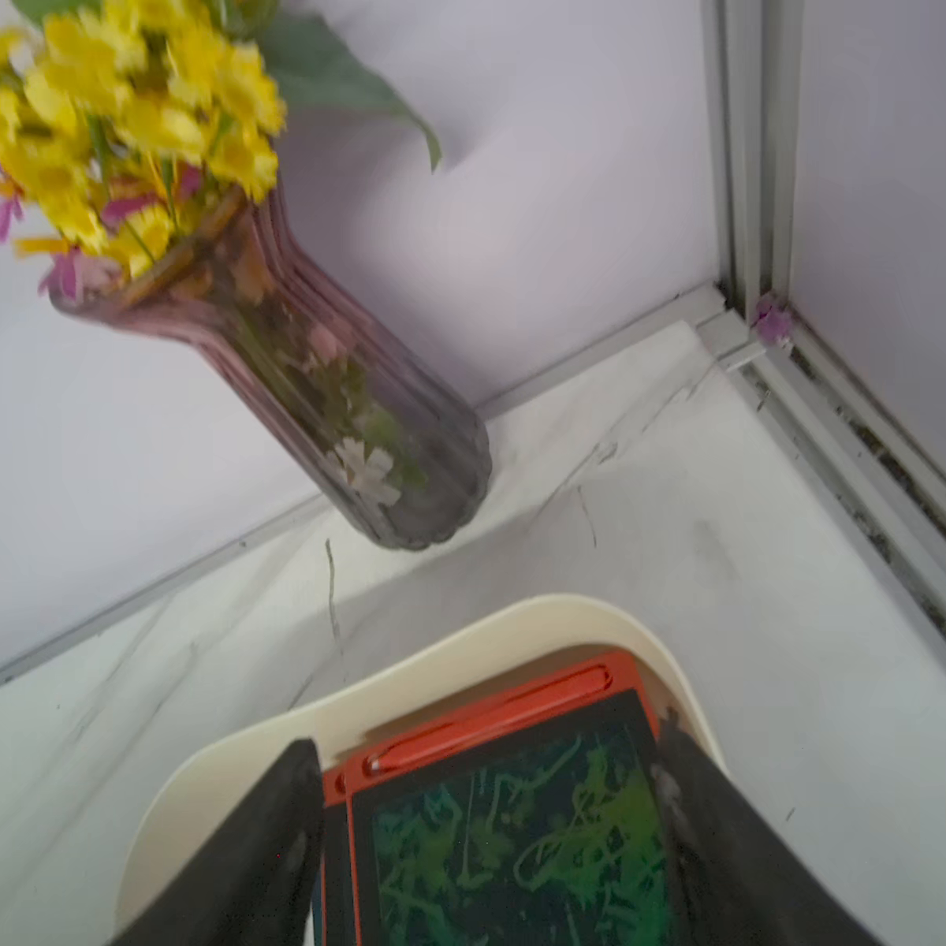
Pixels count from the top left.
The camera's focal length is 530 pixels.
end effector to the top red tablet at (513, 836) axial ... 0.073 m
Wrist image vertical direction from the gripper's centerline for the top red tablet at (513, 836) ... down
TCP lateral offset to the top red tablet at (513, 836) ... right: 0.013 m
